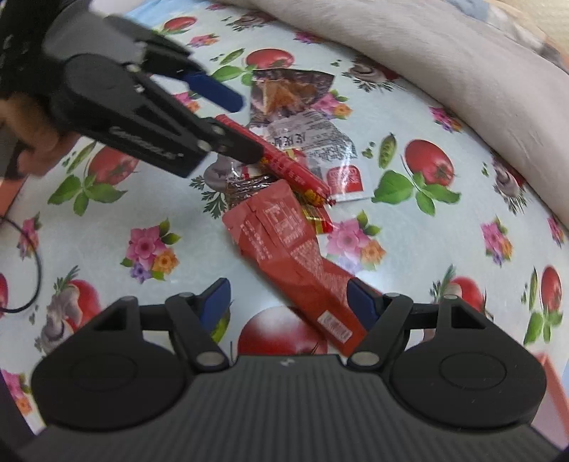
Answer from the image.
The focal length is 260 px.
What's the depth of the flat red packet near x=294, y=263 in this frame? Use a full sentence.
From where the picture was taken, the flat red packet near x=294, y=263 is about 18.6 centimeters away.
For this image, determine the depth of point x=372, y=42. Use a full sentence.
Point x=372, y=42 has a depth from the camera of 30.4 centimeters.
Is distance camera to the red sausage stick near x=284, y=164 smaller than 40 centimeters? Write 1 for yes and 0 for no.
1
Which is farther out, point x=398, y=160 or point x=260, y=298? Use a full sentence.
As for point x=398, y=160 and point x=260, y=298, the farther away is point x=398, y=160.
